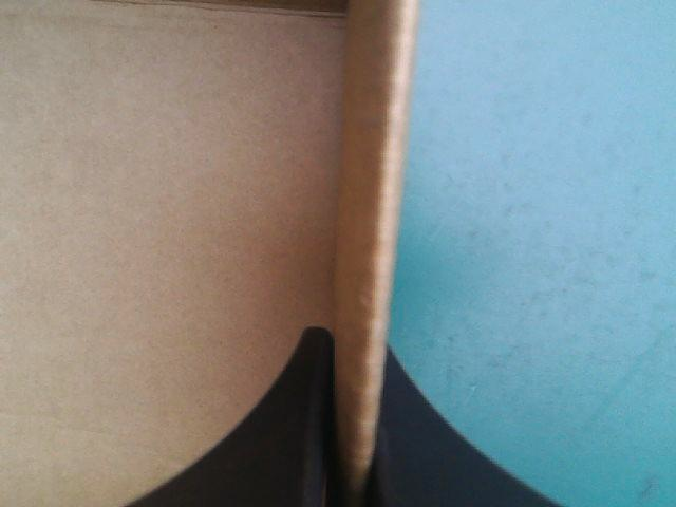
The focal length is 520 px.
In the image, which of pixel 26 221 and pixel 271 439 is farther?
pixel 26 221

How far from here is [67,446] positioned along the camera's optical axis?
0.601 ft

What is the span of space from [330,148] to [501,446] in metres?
0.12

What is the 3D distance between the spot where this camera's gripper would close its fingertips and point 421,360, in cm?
6.1

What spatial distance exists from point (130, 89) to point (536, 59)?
0.394 feet

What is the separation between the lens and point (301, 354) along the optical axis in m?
0.10

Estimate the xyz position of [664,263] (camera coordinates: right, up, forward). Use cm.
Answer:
(10.4, -1.1, 16.7)

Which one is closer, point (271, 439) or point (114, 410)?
point (271, 439)

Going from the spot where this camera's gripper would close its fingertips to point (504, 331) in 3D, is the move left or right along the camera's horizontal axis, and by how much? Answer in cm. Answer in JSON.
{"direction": "right", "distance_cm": 5.4}

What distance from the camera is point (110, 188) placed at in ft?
0.53

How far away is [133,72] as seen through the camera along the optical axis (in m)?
0.15

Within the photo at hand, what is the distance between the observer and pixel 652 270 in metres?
0.17

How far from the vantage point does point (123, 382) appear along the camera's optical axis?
0.18 m

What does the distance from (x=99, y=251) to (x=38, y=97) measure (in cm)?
4.9

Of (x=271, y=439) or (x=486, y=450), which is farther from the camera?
(x=486, y=450)

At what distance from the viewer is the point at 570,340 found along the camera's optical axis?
0.566 ft

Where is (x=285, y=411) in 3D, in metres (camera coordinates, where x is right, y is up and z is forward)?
(-0.008, -0.029, 0.083)

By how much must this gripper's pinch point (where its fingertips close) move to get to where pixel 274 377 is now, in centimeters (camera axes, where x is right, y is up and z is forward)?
(-2.2, -1.7, 5.0)

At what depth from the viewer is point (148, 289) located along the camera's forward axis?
0.551ft

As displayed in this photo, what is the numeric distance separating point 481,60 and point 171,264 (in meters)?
0.11

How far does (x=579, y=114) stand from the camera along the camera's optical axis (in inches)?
6.31

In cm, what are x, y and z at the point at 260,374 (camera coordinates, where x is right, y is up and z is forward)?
(-2.5, -4.8, 17.2)

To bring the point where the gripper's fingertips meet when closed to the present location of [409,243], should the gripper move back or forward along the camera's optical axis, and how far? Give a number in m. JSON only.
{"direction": "forward", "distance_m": 0.047}

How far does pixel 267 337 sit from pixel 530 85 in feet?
0.37

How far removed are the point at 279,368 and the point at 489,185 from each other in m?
0.09
